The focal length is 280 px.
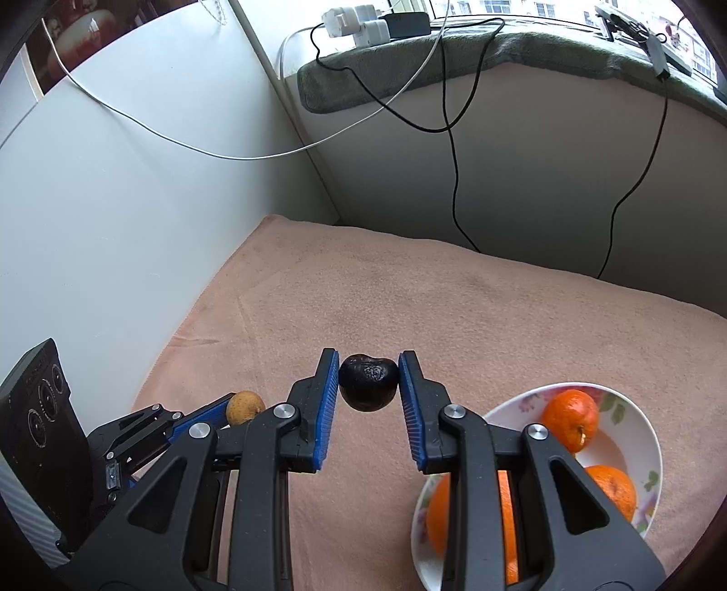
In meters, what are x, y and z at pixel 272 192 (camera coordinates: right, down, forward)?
(-0.153, -0.156, 0.428)

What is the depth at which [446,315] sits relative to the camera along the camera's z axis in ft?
0.769

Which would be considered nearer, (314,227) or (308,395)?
(308,395)

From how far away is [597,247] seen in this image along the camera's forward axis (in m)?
0.287

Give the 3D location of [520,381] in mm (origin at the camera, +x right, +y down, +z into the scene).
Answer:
(118, 71, 180)

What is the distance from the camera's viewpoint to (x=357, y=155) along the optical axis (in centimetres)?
41.0

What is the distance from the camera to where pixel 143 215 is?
0.258 meters

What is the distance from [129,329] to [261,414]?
336 mm

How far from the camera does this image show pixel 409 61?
24.3 centimetres

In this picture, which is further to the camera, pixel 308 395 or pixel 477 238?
pixel 477 238

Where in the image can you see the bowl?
[640,426]

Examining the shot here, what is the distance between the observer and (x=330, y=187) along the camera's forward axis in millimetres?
514

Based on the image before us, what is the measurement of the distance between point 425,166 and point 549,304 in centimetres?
25.0

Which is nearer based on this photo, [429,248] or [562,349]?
[562,349]

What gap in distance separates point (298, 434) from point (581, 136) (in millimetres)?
352

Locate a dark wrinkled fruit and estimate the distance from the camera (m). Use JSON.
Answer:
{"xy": [367, 383], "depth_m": 0.111}

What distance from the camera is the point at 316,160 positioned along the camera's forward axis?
1.537ft

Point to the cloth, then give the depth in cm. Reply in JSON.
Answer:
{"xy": [455, 318], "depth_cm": 23.0}

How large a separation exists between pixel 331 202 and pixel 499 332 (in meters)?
0.438

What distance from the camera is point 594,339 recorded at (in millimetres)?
171
